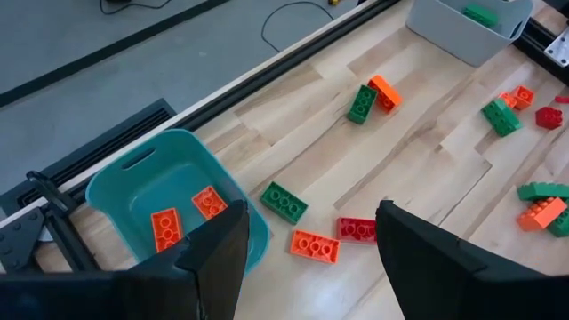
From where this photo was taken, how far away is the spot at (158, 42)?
around 154.9 cm

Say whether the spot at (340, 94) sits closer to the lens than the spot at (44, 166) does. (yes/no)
yes

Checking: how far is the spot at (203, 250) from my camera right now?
around 6.8 cm

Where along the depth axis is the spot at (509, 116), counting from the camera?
around 49.6 cm

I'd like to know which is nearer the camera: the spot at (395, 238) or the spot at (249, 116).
the spot at (395, 238)

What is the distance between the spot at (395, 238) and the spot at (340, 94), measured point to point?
around 45.6 cm

